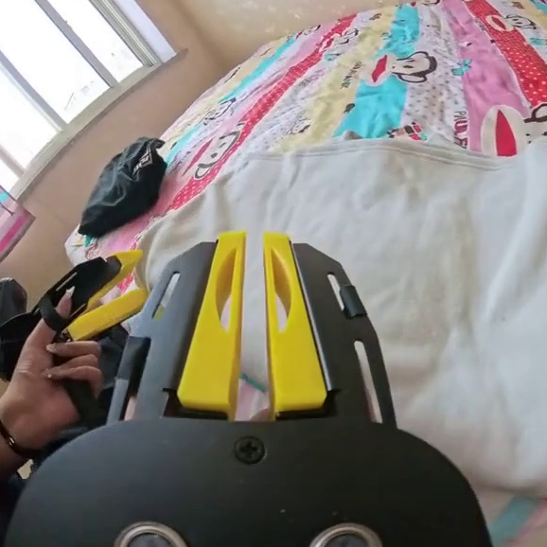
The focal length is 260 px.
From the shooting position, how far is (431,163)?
255 millimetres

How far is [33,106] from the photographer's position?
92.4 cm

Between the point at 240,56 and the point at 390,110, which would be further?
the point at 240,56

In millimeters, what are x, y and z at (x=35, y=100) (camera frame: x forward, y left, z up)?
(898, 1331, 946)

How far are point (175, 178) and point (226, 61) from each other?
1.54 meters

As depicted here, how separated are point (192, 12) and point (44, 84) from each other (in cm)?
110.0

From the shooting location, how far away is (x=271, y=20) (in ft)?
3.72

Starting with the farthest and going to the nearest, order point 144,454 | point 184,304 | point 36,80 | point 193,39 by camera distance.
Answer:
point 193,39
point 36,80
point 184,304
point 144,454

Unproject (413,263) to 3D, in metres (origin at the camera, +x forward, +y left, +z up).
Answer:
(0.217, -0.122, 0.007)

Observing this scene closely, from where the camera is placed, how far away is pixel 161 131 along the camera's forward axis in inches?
53.59

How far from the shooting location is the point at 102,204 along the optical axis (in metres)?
0.57

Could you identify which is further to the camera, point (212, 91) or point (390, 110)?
point (212, 91)

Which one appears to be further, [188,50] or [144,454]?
[188,50]

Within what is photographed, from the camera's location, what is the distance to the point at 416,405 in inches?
6.39

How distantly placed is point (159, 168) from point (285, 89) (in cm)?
42.1

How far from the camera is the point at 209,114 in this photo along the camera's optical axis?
33.52 inches

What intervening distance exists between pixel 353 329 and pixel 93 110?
178.3cm

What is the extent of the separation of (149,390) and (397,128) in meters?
0.46

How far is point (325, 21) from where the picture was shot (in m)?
1.04

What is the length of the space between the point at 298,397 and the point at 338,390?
0.01 meters

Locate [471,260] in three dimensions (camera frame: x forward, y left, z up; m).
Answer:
(0.193, -0.169, 0.007)

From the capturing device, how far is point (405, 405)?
16.6cm

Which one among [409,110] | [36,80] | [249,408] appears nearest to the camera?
[249,408]
